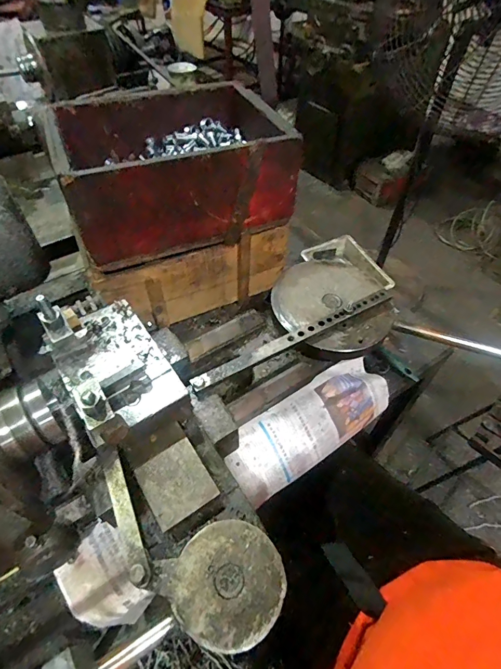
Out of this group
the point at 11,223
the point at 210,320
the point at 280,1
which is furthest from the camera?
the point at 280,1

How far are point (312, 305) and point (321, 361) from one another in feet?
0.297

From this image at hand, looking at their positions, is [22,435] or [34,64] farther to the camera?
[34,64]

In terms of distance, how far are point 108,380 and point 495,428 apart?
0.690 metres

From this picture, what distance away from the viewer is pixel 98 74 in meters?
1.073

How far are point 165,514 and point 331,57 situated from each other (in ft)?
8.290

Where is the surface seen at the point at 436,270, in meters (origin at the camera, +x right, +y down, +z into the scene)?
(0.955, -0.327, 1.957)

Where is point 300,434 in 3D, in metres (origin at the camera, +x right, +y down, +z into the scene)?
(0.077, 0.155, 0.592)

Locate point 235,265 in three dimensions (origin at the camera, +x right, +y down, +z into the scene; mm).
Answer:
(-28, -128, 708)

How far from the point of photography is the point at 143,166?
498 millimetres

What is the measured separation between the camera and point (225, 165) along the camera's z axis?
545mm

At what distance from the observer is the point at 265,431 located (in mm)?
580

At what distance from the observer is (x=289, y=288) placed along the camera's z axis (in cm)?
60.5

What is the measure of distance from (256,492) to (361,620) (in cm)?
19.5

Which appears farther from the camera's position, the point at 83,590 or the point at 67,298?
the point at 67,298

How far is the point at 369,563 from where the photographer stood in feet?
1.762

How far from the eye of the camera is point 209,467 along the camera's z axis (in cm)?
43.6

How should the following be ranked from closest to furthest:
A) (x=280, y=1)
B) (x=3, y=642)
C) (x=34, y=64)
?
(x=3, y=642) < (x=34, y=64) < (x=280, y=1)

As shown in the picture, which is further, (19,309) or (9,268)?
(19,309)

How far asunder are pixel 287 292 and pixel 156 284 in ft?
0.739

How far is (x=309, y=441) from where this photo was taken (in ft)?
1.953

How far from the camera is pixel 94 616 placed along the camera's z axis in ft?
1.608

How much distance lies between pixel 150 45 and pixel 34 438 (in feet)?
4.224
